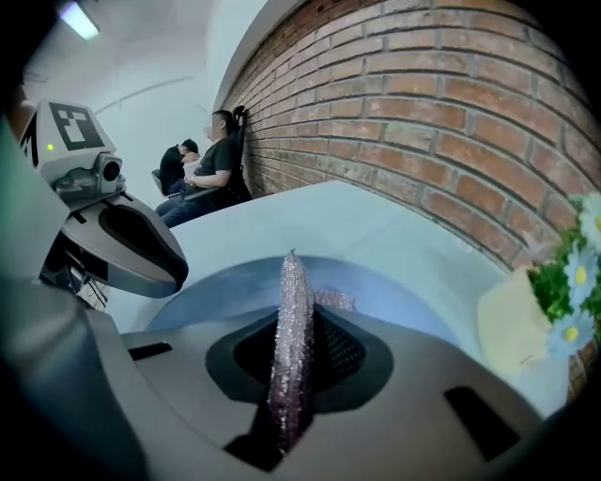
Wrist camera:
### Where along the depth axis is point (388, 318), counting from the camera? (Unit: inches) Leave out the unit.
3.9

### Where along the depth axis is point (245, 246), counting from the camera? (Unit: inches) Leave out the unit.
7.7

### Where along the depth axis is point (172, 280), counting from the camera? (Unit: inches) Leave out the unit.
3.3

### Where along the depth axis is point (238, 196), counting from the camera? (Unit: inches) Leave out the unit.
42.5

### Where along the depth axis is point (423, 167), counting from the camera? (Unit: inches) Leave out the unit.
8.9

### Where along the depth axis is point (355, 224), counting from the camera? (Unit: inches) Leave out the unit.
9.3

